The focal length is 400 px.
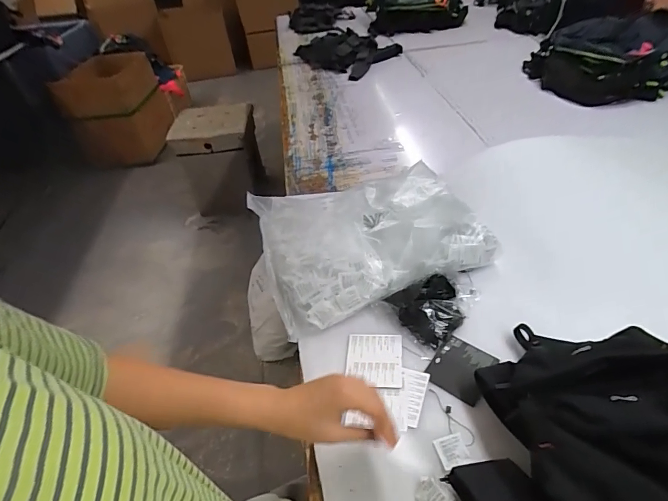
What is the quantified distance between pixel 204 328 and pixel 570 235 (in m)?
1.533

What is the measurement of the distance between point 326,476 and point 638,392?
0.397 m

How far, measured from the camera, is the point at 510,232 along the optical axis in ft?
3.556

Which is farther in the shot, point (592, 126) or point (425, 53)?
point (425, 53)

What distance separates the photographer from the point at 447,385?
1.972ft

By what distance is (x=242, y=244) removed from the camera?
6.621ft

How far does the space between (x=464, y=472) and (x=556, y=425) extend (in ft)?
0.408

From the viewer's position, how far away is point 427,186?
91.3 cm

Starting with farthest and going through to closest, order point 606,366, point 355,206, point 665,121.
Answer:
1. point 665,121
2. point 355,206
3. point 606,366

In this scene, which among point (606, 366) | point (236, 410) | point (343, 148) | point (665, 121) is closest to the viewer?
point (236, 410)

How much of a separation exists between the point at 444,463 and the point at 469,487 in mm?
56

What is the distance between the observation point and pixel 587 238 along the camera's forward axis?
1.064m

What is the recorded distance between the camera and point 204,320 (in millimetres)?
1899

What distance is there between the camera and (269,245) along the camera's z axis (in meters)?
0.807

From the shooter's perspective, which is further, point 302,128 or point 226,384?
point 302,128

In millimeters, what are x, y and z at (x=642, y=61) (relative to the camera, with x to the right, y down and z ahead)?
(1146, -704, 1395)

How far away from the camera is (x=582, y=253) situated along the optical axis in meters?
1.066

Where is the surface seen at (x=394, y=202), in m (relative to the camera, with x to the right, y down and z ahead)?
(0.134, -0.106, 0.874)

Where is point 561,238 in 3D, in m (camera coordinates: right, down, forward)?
(0.640, -0.034, 1.074)

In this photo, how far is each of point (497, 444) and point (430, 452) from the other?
92mm

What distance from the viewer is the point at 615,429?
0.408 metres

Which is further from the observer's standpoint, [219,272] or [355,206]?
[219,272]

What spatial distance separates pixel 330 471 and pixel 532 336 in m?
0.375
